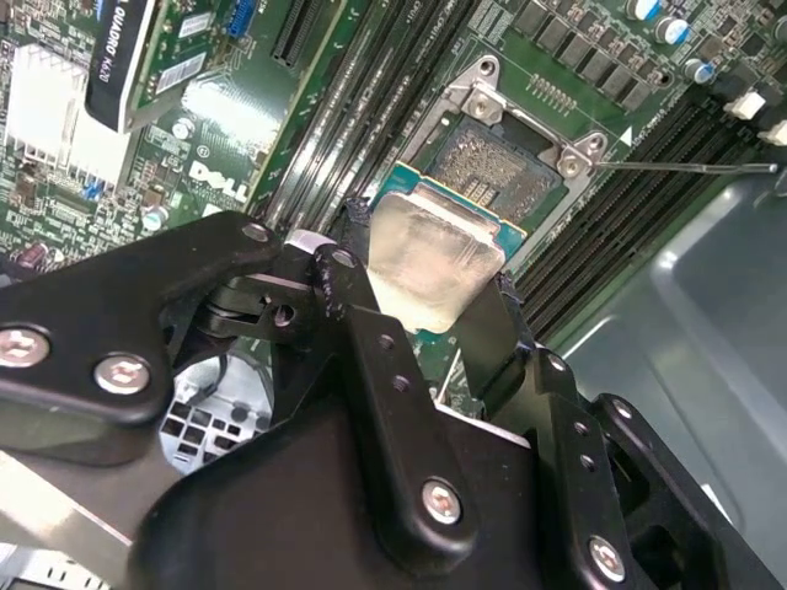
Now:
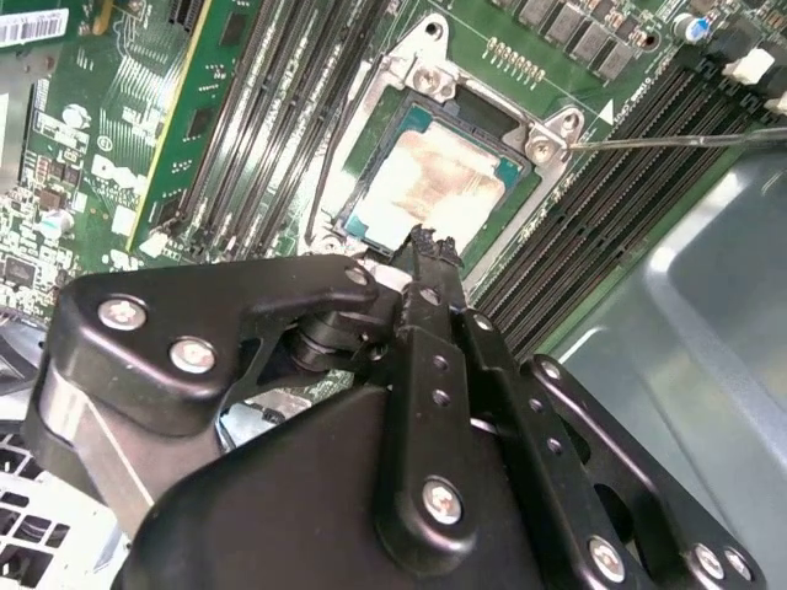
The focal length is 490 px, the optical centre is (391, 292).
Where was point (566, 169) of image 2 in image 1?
[590, 182]
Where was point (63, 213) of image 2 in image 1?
[160, 208]
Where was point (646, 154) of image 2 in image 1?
[656, 173]
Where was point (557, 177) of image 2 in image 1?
[582, 189]
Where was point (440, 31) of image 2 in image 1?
[492, 68]
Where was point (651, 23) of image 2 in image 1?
[666, 66]
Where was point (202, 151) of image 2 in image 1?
[288, 162]
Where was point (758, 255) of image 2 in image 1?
[747, 258]
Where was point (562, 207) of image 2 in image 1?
[585, 214]
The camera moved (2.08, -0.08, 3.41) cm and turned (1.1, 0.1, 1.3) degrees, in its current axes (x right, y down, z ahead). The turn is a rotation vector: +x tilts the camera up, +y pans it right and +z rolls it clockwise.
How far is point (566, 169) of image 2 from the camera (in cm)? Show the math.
Match in image 1: (590, 182)
Lens distortion: small
Without the rotation = (590, 182) rotated by (-1.1, -0.1, -1.3) degrees = (586, 187)
Parallax in x = 586 - 566 = 20 px
Pixels from centre = 586 - 391 = 195 px
Depth = (focal length * move right - pixels from centre * move ahead) / parallax = (490 * 2.08 - 195 * 3.41) / 20 = (1019.2 - 664.95) / 20 = 354.25 / 20 = 17.7 cm
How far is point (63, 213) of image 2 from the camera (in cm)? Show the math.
Match in image 1: (160, 208)
Lens distortion: small
Without the rotation = (160, 208) rotated by (-1.1, -0.1, -1.3) degrees = (158, 223)
Parallax in x = 158 - 63 = 95 px
Pixels from centre = 158 - 391 = -233 px
Depth = (focal length * move right - pixels from centre * move ahead) / parallax = (490 * 2.08 - (-233) * 3.41) / 95 = (1019.2 - (-794.53)) / 95 = 1813.73 / 95 = 19.1 cm
